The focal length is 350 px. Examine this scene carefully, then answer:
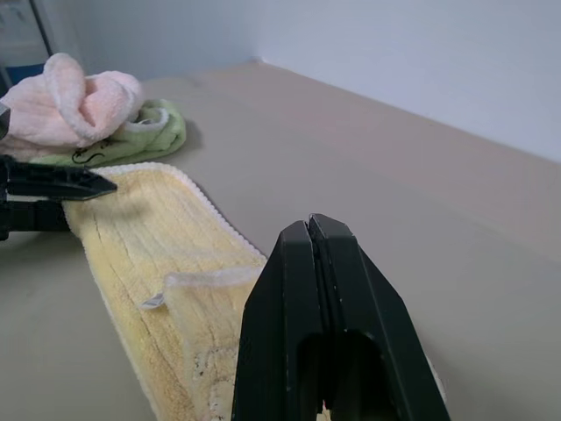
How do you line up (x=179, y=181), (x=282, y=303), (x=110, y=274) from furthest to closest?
(x=179, y=181)
(x=110, y=274)
(x=282, y=303)

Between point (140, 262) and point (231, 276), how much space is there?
0.08 metres

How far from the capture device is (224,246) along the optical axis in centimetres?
27.9

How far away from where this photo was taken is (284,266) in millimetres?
68

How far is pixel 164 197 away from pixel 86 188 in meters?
0.08

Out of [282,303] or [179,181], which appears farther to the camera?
[179,181]

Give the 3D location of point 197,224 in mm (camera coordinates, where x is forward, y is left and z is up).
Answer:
(299, 68, -12)

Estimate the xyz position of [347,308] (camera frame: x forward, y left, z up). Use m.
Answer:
(0.060, -0.012, -0.017)

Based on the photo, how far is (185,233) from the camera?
0.28 m

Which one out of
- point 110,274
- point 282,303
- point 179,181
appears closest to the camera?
point 282,303

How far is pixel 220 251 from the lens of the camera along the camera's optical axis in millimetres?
272

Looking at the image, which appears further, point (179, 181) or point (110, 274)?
point (179, 181)

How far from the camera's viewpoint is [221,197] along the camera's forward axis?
1.130 ft

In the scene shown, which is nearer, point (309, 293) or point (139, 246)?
point (309, 293)

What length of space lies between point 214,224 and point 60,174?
122 millimetres

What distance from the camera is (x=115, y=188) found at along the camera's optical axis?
28.0cm

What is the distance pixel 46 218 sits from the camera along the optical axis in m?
0.27

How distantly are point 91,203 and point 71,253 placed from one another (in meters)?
0.04

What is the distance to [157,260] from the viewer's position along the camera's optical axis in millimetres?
255

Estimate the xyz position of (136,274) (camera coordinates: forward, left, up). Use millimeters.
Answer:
(243, 98, -46)

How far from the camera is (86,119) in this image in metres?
0.35

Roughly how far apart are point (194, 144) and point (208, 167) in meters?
0.07

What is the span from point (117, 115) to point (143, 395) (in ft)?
0.90
